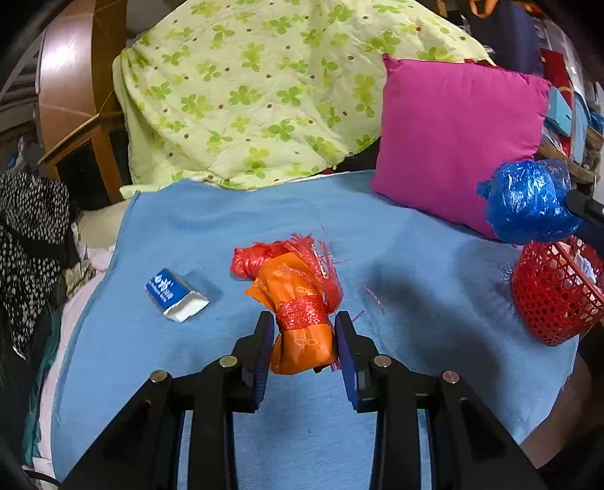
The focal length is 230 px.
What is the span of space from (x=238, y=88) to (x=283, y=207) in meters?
0.63

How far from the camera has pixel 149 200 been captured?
54.2 cm

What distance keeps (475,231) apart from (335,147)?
0.61 metres

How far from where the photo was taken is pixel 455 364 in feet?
0.65

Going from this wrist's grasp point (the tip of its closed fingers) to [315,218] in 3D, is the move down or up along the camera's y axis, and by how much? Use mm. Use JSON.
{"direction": "up", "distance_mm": 121}

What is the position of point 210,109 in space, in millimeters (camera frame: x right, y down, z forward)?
(-360, -599, 731)

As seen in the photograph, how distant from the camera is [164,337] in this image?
27.5cm

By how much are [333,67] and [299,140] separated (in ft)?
1.06

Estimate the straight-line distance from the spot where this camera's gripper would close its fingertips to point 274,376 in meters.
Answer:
0.13

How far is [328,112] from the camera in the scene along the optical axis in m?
0.77

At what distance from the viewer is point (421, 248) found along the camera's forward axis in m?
0.36

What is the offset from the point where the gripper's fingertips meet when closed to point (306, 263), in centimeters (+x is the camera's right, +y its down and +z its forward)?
(0.3, -3.3, 0.0)

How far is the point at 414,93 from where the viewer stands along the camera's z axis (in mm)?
342

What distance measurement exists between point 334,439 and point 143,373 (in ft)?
0.81

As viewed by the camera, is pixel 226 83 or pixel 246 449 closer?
pixel 246 449

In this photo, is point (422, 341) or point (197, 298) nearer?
point (422, 341)

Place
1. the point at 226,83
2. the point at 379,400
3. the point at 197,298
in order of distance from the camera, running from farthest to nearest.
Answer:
the point at 226,83
the point at 197,298
the point at 379,400

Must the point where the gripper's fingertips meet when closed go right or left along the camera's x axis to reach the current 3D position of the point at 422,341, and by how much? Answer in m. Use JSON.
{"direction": "right", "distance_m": 0.140}

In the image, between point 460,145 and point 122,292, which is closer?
point 460,145

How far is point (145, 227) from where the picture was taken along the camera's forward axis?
50.1 centimetres

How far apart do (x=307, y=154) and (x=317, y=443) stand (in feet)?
2.81

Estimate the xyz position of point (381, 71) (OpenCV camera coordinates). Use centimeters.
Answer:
(24.9, -59.1, 51.5)

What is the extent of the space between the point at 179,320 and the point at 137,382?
0.372 ft

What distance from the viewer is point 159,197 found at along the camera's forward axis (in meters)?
0.55

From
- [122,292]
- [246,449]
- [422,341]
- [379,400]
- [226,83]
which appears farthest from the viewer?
[226,83]

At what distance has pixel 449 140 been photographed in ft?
1.06

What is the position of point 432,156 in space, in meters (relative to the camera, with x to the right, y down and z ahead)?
(0.252, -0.200, 0.366)
